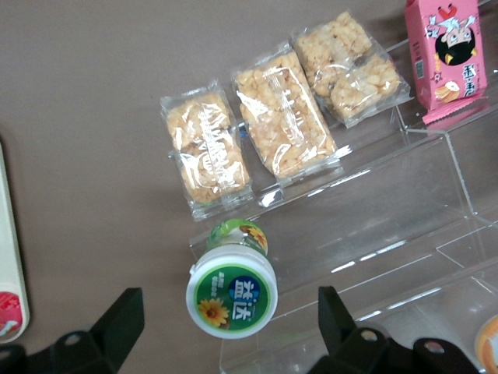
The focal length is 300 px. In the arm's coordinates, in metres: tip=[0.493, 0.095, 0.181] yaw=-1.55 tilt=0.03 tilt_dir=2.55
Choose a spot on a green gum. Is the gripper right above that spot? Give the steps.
Green gum: pixel (231, 290)
Going straight down, the gripper lands at: (236, 274)
Offset right in the picture ≈ -0.003 m
Offset up in the picture ≈ -0.009 m
Picture right, in the arm's axes = (cos(yaw), sin(yaw)) = (cos(-1.55), sin(-1.55)) = (0.021, -1.000)
Picture up, in the arm's axes = (-sin(yaw), cos(yaw)) = (1.000, 0.021)
Move = offset right × picture right + offset up × picture up = -0.003 × (0.021, -1.000) + (-0.009) × (1.000, 0.021) = (-0.009, 0.003) m
New position = tip + move = (0.493, 0.095) + (-0.009, 0.003) = (0.484, 0.098) m
Length of the move = √((-0.009)² + 0.003²) = 0.009 m
Lined up (within 0.02 m)? 0.009 < 0.02, so yes
